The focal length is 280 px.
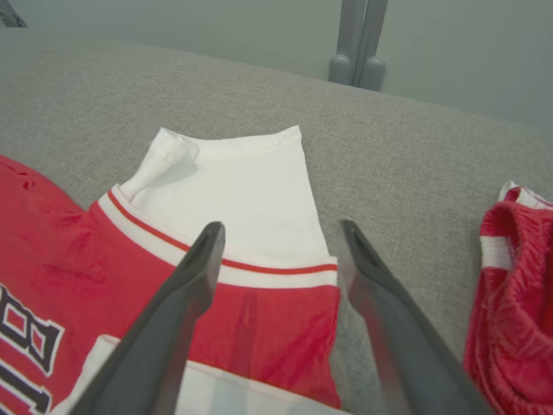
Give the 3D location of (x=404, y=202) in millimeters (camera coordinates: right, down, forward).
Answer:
(81, -3, 183)

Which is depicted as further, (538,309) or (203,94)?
(203,94)

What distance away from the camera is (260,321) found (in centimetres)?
14.3

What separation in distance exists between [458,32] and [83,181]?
0.532 m

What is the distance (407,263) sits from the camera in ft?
0.526

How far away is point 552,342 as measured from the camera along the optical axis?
104mm

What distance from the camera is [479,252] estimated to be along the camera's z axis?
16.4 centimetres

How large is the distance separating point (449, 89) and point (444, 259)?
1.486 ft

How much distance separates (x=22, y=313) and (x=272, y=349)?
140mm

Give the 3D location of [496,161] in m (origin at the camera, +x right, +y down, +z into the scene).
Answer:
(0.159, -0.033, 0.206)

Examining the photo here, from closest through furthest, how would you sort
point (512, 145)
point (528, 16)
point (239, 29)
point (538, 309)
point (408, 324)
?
1. point (408, 324)
2. point (538, 309)
3. point (512, 145)
4. point (528, 16)
5. point (239, 29)

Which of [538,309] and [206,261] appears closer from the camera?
[206,261]

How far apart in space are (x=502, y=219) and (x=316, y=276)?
10.3cm

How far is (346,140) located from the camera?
218mm

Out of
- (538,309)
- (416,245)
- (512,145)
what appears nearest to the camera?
(538,309)

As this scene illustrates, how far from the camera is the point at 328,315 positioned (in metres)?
0.140

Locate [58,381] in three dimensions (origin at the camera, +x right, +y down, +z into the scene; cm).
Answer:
(-10.7, 8.6, 13.3)

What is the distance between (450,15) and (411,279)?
0.449 m

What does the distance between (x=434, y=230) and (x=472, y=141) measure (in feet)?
0.327

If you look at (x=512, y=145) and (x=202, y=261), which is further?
(x=512, y=145)

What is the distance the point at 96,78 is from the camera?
28.5cm

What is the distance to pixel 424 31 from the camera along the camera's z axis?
17.34 inches

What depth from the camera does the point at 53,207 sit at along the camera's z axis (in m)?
0.179
